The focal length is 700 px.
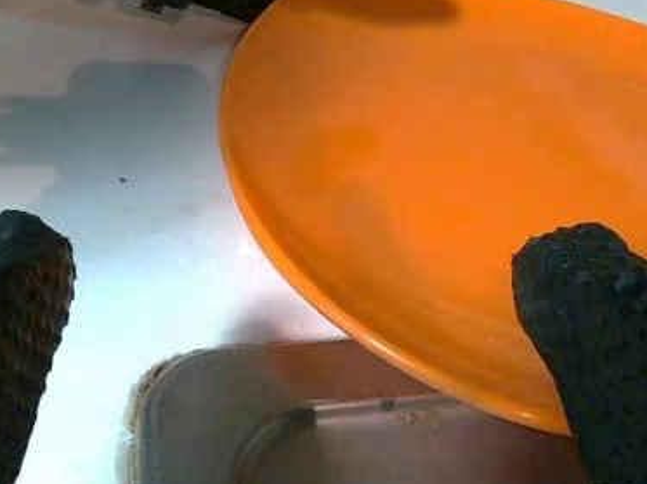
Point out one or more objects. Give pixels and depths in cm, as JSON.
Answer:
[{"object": "plate", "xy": [488, 170], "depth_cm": 20.5}]

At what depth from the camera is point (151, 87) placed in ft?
0.794

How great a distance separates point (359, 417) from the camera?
6.17 inches

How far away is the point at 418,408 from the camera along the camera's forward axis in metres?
0.160

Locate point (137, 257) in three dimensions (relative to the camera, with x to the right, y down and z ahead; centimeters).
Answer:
(-5.1, 0.4, 18.7)

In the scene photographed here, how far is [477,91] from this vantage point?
0.772 ft

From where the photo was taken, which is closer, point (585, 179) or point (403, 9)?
point (585, 179)

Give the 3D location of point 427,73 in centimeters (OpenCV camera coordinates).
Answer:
(3.5, -5.8, 23.5)

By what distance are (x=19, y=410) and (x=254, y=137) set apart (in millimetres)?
127

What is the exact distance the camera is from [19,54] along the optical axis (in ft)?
0.820

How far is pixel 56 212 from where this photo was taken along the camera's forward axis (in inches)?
7.68

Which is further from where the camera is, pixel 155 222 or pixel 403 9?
pixel 403 9

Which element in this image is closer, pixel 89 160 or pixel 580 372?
pixel 580 372

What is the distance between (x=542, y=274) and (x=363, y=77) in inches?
5.55

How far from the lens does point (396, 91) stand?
22.4cm

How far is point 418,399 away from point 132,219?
94 mm

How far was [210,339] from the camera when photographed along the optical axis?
6.73 inches
